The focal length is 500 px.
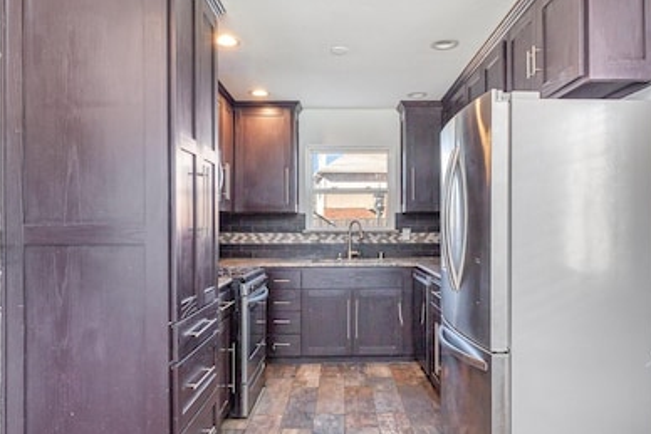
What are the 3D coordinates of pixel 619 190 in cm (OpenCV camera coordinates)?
(118, -11, 194)

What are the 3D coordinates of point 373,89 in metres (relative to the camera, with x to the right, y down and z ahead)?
(0.43, -1.10, 4.35)

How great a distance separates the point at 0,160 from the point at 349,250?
3309 millimetres

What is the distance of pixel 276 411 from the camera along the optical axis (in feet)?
10.7

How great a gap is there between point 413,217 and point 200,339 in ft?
9.94

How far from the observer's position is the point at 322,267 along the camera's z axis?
4.30 meters

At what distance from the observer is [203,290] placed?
242cm

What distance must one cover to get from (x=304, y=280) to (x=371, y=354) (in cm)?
88

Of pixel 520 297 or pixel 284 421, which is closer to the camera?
pixel 520 297

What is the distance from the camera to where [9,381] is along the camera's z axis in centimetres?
194

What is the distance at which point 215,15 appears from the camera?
2.67 metres

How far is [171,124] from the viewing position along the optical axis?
79.2 inches

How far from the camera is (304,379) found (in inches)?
155

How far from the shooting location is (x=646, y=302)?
1.92 metres

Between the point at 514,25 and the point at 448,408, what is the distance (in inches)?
81.8

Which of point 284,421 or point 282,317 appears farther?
point 282,317

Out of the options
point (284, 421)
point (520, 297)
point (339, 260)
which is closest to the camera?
point (520, 297)

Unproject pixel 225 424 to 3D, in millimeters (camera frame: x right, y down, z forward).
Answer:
(-607, 1284, 3065)

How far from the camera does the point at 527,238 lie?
6.38ft

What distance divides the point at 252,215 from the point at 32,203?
307 centimetres

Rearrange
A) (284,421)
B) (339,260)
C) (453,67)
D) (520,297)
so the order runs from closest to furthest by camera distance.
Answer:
(520,297), (284,421), (453,67), (339,260)

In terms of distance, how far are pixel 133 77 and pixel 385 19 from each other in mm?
1496
